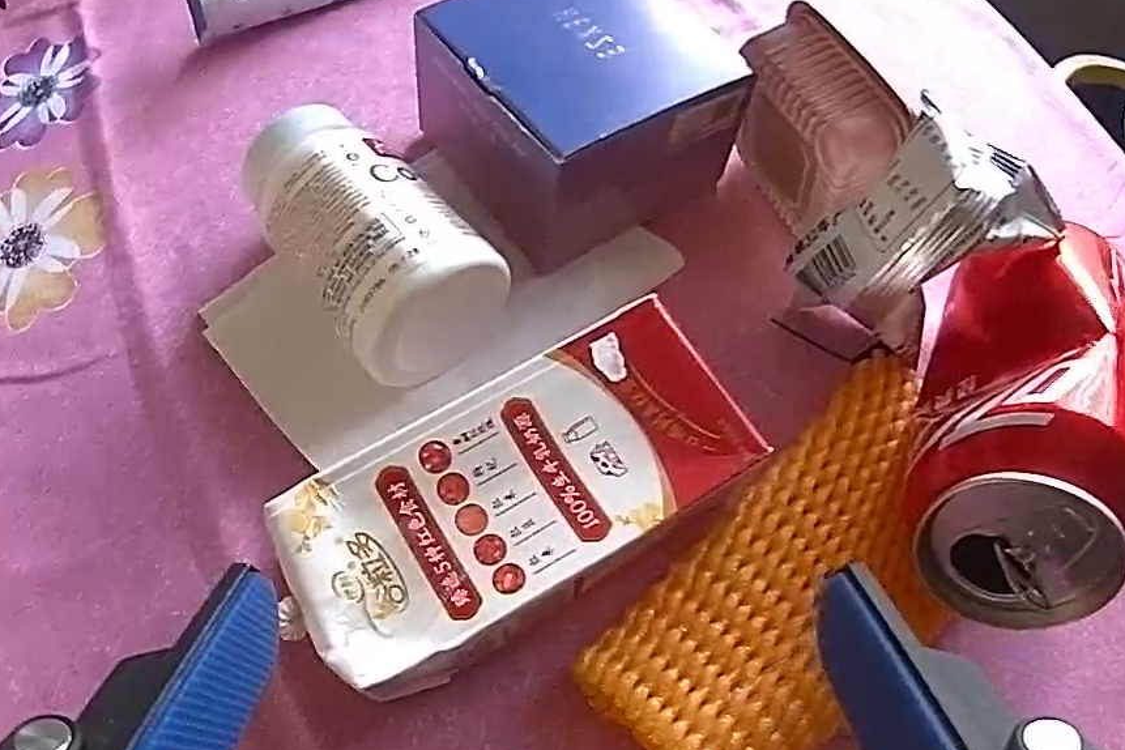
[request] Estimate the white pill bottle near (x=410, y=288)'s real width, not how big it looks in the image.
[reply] Roughly 4.0 centimeters.
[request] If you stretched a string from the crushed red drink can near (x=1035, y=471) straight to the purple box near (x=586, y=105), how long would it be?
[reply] Roughly 14.9 centimeters.
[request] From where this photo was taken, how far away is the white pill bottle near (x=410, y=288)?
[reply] Roughly 19.5 centimeters.
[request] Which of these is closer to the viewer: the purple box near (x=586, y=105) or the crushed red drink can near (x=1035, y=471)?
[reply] The crushed red drink can.
